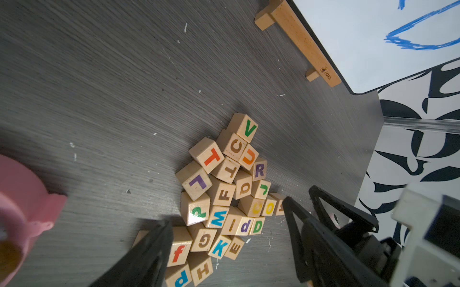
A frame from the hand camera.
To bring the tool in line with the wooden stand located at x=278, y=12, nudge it right.
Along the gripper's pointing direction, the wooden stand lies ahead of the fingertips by 179 mm.
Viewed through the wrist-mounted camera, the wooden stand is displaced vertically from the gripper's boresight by 129 mm up.
